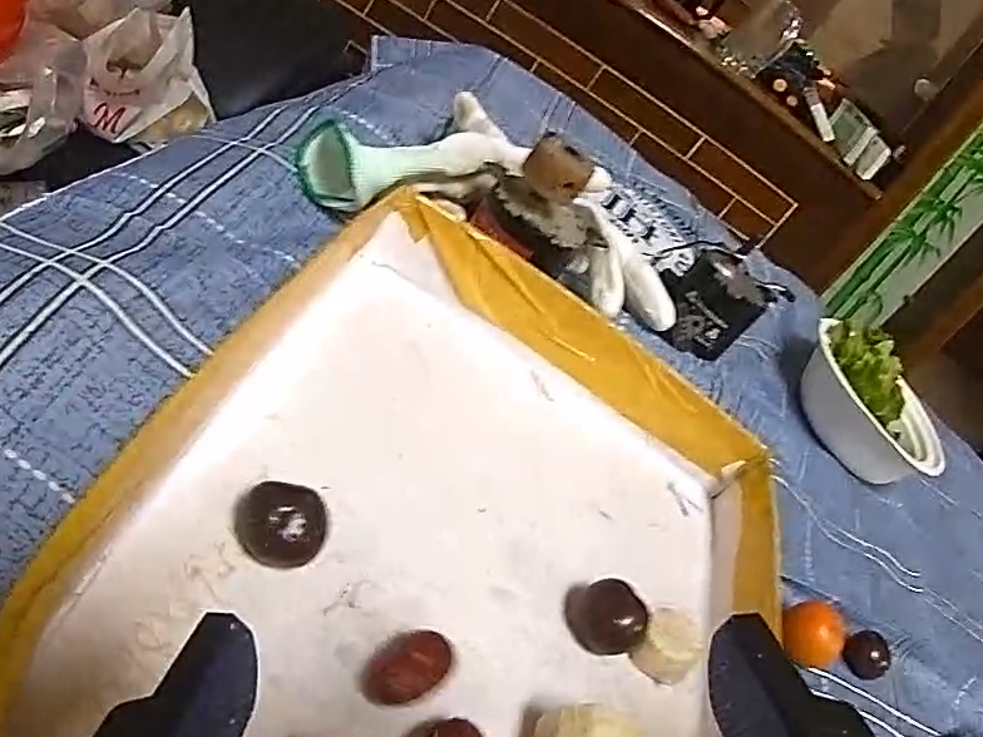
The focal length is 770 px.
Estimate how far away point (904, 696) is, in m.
0.382
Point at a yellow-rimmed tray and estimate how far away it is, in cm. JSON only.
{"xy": [490, 444], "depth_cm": 32.4}
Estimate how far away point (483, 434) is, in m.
0.325
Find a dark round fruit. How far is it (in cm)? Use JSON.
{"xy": [282, 518], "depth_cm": 22.4}
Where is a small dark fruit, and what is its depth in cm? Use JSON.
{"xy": [867, 653], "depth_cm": 36.2}
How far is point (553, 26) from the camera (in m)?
1.080
